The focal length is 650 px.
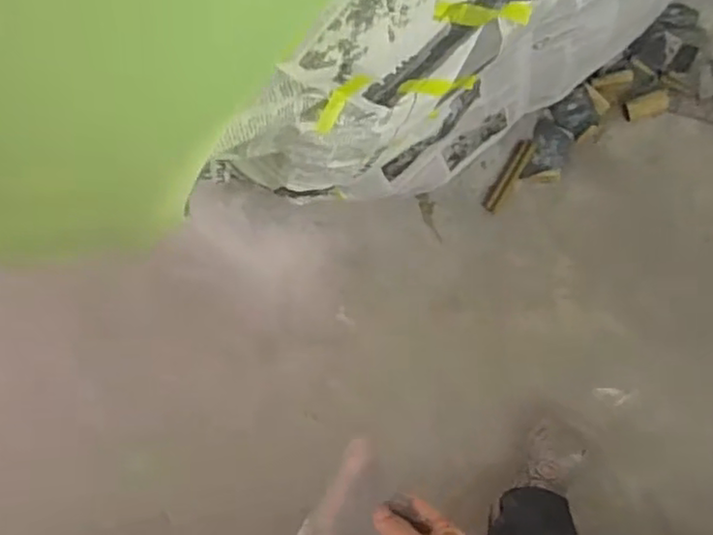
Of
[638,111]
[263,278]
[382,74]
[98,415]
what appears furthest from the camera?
[98,415]

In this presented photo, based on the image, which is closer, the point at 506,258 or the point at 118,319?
the point at 506,258

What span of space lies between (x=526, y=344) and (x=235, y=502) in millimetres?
670

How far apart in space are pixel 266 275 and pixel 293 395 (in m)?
0.24

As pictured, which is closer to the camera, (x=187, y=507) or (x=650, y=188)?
(x=650, y=188)

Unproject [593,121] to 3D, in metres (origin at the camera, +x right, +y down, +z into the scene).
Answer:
(0.414, -0.254, 1.112)

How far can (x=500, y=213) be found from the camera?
1.17 metres

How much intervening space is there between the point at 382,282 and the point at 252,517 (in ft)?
1.81

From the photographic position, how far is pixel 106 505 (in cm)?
138.2

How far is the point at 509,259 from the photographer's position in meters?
1.18

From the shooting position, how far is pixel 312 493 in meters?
1.27

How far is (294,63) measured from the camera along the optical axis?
533mm

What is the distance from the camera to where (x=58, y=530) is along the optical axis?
1396 mm

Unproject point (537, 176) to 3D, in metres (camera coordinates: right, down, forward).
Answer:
(0.327, -0.163, 1.151)

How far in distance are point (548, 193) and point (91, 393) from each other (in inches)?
39.51

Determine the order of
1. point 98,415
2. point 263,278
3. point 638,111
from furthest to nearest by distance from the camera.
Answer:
point 98,415 > point 263,278 > point 638,111

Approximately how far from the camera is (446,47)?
58.6 cm

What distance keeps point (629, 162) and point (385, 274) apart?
1.595ft

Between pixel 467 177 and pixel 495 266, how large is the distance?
174 millimetres

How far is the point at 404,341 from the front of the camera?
48.39 inches

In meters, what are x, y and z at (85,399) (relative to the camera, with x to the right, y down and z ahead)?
(-0.559, 0.276, 1.393)

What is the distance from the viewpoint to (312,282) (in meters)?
1.24
